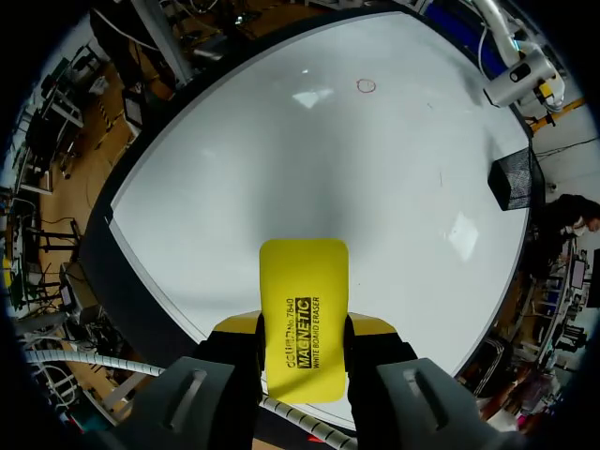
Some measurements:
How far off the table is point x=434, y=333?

around 0.0cm

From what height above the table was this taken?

around 19.2cm

